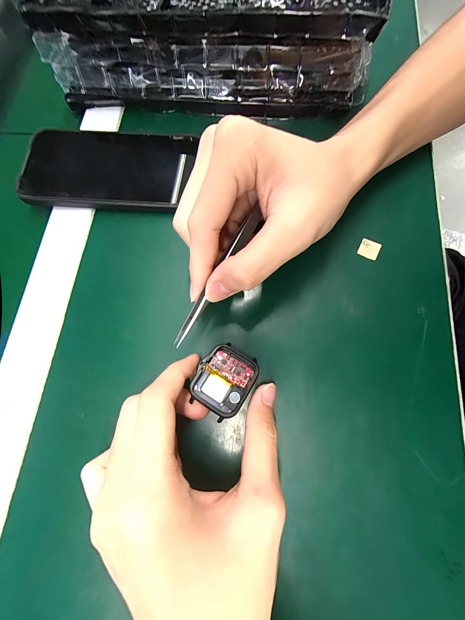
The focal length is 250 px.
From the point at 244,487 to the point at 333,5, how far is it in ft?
1.086

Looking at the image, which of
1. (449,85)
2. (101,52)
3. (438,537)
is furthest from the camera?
(101,52)

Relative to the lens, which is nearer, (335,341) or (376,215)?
(335,341)

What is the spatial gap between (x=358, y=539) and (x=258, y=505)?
85mm

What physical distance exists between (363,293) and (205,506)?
176 mm

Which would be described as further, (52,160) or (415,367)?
(52,160)

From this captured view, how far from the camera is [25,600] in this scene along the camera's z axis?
16.0 cm

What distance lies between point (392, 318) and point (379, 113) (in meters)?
0.144

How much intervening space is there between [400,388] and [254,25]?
278 millimetres

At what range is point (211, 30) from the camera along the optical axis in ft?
0.617

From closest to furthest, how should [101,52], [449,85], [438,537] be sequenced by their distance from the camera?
1. [438,537]
2. [449,85]
3. [101,52]

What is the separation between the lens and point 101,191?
22.1cm

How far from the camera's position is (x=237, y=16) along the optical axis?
0.591 feet

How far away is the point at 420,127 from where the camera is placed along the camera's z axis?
0.612 feet

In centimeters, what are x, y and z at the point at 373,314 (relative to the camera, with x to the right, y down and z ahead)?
(10.8, 0.3, 19.3)

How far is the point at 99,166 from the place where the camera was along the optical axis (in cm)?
22.8

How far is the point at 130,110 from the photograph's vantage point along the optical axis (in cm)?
26.0

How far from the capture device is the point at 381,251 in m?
0.205

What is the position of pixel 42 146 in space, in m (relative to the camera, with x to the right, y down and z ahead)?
(-0.179, -0.154, 0.237)

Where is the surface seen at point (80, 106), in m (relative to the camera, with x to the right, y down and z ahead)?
(-0.158, -0.213, 0.264)

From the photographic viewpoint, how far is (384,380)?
0.578 feet

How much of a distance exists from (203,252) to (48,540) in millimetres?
217

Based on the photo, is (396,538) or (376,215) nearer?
(396,538)
